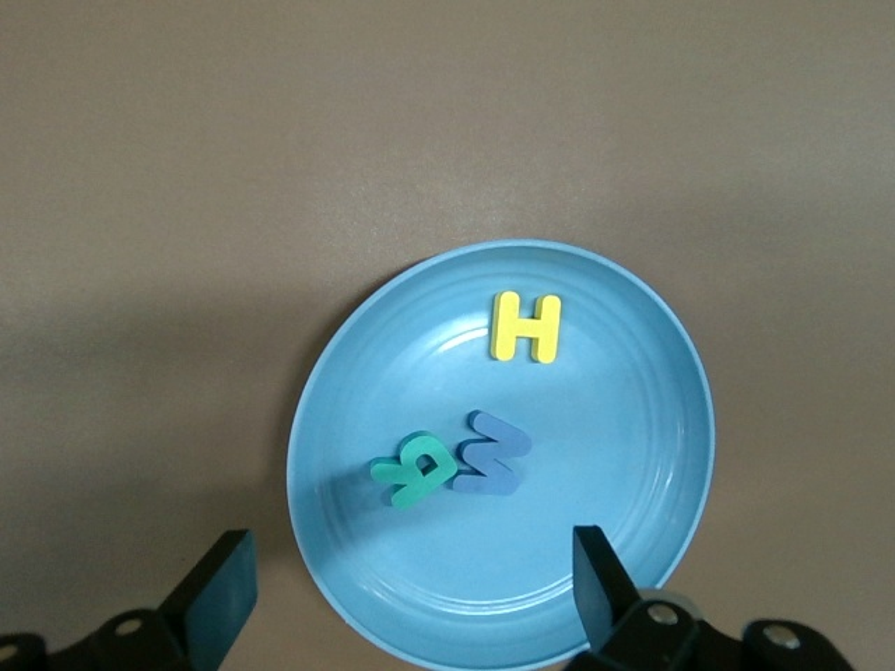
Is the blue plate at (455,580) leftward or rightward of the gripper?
right
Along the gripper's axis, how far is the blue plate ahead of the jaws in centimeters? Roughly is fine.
8 centimetres
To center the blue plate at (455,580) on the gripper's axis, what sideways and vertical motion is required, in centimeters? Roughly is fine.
1 centimetre right and 7 centimetres down
